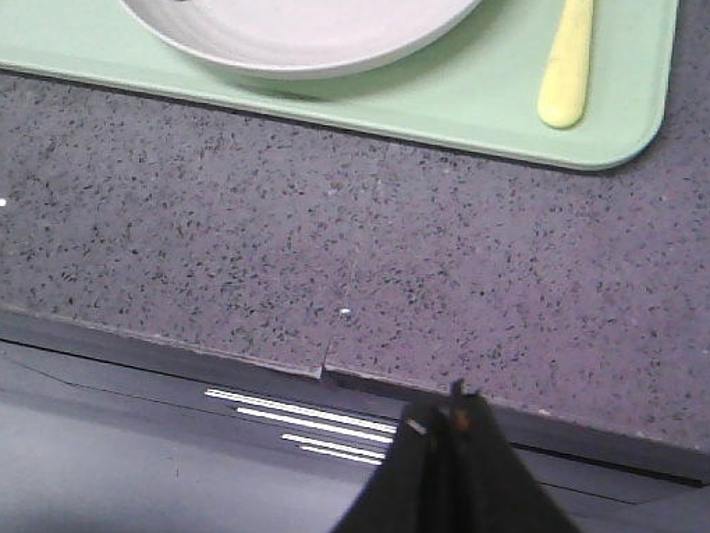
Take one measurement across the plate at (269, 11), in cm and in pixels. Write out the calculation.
True size ~ 16.3 cm
Opposite edges: (131, 13), (468, 13)
Size in the image = 468 - 131 = 337 px
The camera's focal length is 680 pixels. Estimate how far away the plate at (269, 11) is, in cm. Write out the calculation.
Distance = focal length * true size / size in the image = 680 * 16.3 / 337 = 32.9 cm
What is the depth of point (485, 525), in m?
0.076
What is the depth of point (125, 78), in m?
0.350
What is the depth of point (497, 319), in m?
0.300
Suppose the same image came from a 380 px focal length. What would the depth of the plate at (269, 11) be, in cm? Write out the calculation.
Distance = focal length * true size / size in the image = 380 * 16.3 / 337 = 18.4 cm
